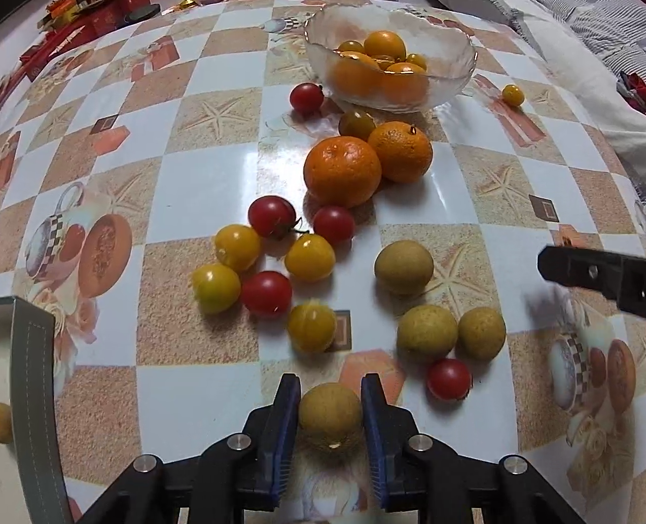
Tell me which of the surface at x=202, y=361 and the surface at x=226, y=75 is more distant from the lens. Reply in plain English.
The surface at x=226, y=75 is further.
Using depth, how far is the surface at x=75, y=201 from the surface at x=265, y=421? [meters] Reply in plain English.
Around 0.201 meters.
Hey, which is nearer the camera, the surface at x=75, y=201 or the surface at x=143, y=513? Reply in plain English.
I'd say the surface at x=143, y=513.
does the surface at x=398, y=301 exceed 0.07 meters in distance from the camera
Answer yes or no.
yes
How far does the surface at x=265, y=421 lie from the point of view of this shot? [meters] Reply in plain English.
I'd estimate 0.081 meters.
